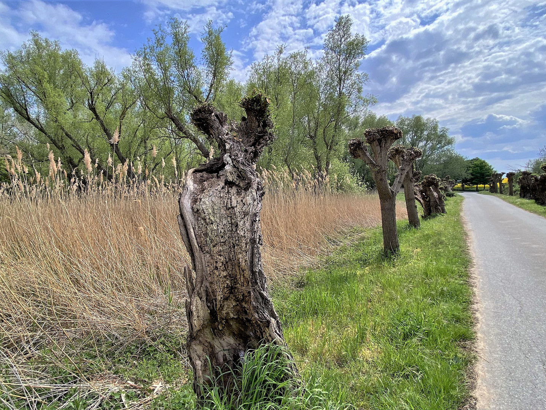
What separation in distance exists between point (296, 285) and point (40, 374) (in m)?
3.52

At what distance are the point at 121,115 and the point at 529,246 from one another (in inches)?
831

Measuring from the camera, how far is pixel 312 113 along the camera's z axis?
802 inches

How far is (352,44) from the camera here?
62.8ft

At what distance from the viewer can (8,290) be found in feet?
7.94

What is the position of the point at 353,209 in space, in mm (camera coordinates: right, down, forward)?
(3088, 170, 11336)

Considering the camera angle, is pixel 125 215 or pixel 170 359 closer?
pixel 170 359

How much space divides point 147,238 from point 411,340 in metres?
3.53

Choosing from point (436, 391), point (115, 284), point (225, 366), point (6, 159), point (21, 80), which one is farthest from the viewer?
point (21, 80)

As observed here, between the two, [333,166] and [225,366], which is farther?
[333,166]

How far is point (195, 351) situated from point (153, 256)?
246 centimetres

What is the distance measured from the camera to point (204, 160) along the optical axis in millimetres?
18313

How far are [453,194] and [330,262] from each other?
116 feet

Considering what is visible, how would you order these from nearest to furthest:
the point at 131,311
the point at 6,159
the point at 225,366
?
1. the point at 225,366
2. the point at 131,311
3. the point at 6,159

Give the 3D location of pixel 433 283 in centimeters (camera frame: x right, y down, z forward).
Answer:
(246, 122, 463)

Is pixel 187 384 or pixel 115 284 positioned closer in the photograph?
pixel 187 384

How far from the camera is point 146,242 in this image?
13.0 ft

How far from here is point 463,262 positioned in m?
6.11

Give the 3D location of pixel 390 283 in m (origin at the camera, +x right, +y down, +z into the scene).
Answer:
(1.81, 1.23, 4.61)

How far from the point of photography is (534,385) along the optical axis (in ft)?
8.26

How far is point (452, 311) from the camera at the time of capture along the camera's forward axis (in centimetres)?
373

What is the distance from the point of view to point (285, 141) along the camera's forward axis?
19693 mm

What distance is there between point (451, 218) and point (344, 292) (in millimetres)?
11506
